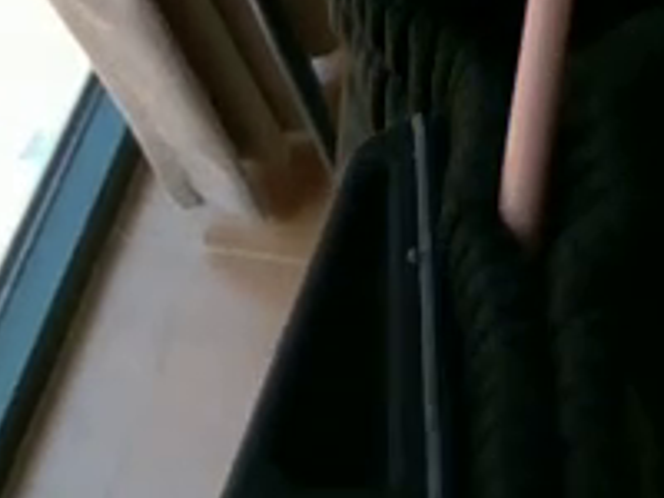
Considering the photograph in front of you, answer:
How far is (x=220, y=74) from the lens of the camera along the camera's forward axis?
1304 millimetres

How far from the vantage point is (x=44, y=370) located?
144.1 cm

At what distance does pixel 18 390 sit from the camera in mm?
1401

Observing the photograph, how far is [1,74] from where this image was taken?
146.9 centimetres

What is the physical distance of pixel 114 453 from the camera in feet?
4.525

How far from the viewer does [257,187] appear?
4.789 feet

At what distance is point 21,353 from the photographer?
55.76 inches

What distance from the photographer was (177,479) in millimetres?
1339
